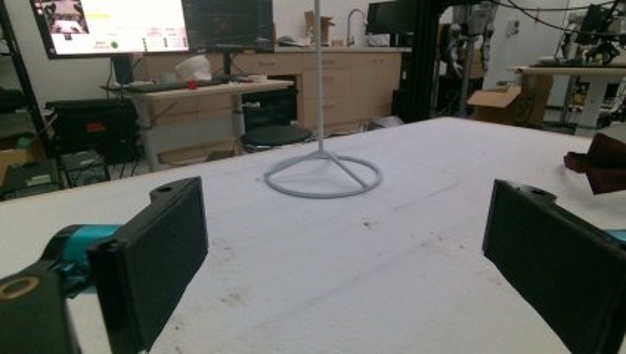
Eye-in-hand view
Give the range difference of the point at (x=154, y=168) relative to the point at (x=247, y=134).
0.37 metres
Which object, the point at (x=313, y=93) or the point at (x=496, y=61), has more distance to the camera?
the point at (x=496, y=61)
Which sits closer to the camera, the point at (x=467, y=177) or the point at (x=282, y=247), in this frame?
the point at (x=282, y=247)
